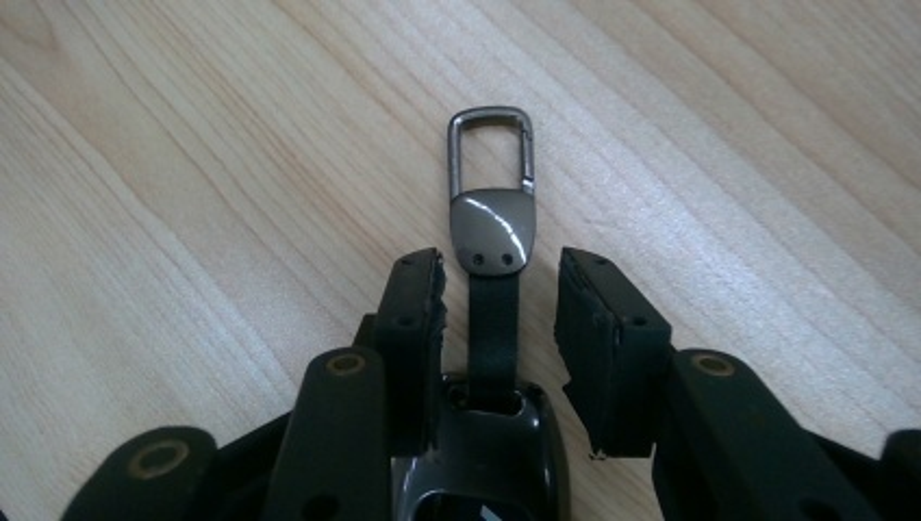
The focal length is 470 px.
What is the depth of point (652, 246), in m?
0.116
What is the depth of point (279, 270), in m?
0.127
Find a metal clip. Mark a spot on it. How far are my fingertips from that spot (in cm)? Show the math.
Where the fingertips would meet: pixel (497, 287), depth ≈ 11.2 cm
Metal clip: pixel (494, 220), depth ≈ 11.2 cm
Ahead = object depth - fingertip depth = 11.2 - 11.2 = 0.0 cm
Right of the fingertips ≈ -0.1 cm
Down from the fingertips ≈ -1.6 cm
Total distance = √(ahead² + right² + down²) = √(0.0² + (-0.1)² + (-1.6)²) = 1.6 cm
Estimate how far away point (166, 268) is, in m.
0.131
